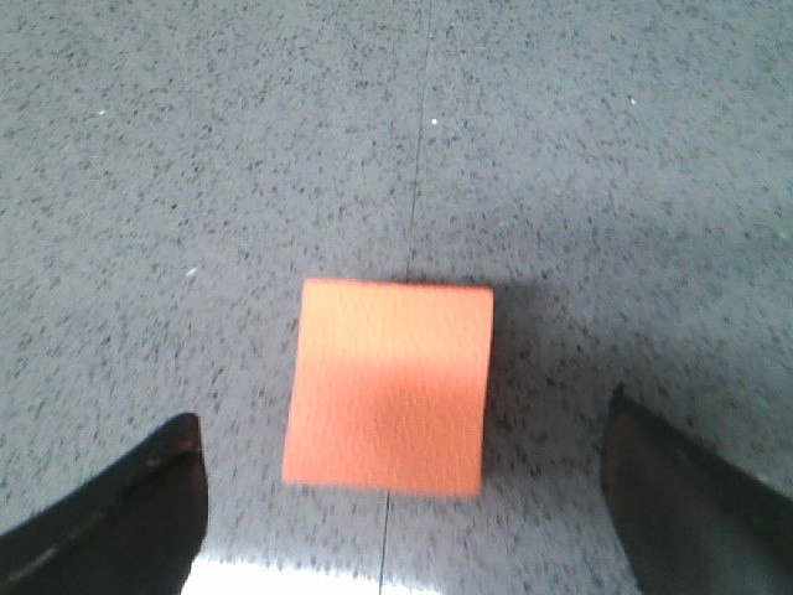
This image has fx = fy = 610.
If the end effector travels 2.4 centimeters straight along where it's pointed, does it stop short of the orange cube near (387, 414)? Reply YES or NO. YES
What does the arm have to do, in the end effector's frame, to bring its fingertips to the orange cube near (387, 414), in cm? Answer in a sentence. In the gripper's own frame, the offset from the fingertips to the orange cube near (387, 414) is 0.5 centimeters left, 3.0 centimeters down and 5.9 centimeters forward.
